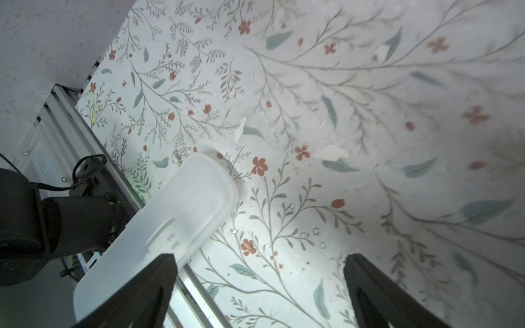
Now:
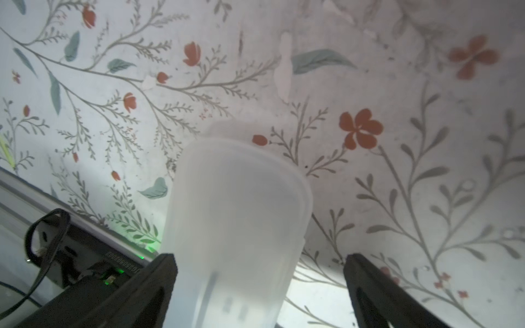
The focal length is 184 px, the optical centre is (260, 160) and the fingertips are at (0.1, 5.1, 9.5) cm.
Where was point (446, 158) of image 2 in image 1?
[287, 190]
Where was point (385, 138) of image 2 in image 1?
[267, 173]
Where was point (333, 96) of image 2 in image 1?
[254, 148]
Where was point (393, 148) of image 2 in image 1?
[269, 179]
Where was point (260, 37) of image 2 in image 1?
[235, 114]
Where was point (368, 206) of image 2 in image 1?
[253, 204]
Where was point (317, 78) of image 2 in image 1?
[250, 138]
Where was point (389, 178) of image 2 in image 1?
[265, 192]
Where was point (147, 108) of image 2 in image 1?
[178, 122]
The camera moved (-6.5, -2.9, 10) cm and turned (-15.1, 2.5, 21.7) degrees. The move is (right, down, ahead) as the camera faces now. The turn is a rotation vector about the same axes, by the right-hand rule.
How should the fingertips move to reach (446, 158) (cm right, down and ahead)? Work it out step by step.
Same point in image 1: (287, 190)
Lens distortion: small
Without the rotation = (287, 190) rotated by (15.1, -2.5, -21.7) degrees = (279, 132)
Disparity in x = 279 - 446 = -167 px
Pixels from centre = 279 - 260 = 19 px
Depth = (focal length * move right - pixels from centre * move ahead) / disparity = (184 * (-6.5) - 19 * 10) / (-167) = (-1196 - 190) / (-167) = -1386 / (-167) = 8.3 cm
Right of the camera = (x - centre x) * depth / focal length = (446 - 260) * 8.3 / 184 = 8.4 cm
Down from the camera = (y - centre y) * depth / focal length = (158 - 160) * 8.3 / 184 = -0.1 cm
Offset = (right, down, depth) - fingertips = (8.4, -0.1, 8.3) - (0.1, 5.1, 9.5) = (8.3, -5.2, -1.2) cm
If I closed now, would that point be between the fingertips? no
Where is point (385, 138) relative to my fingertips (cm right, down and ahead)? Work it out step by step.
Same point in image 1: (267, 173)
Lens distortion: small
Without the rotation = (267, 173) rotated by (15.1, -2.5, -21.7) degrees = (254, 123)
Disparity in x = 254 - 385 = -131 px
Pixels from centre = 254 - 260 = -6 px
Depth = (focal length * move right - pixels from centre * move ahead) / disparity = (184 * (-6.5) - (-6) * 10) / (-131) = (-1196 - (-60)) / (-131) = -1136 / (-131) = 8.7 cm
Right of the camera = (x - centre x) * depth / focal length = (385 - 260) * 8.7 / 184 = 5.9 cm
Down from the camera = (y - centre y) * depth / focal length = (138 - 160) * 8.7 / 184 = -1.0 cm
Offset = (right, down, depth) - fingertips = (5.9, -1.0, 8.7) - (0.1, 5.1, 9.5) = (5.8, -6.1, -0.8) cm
If I closed now, would that point be between the fingertips? no
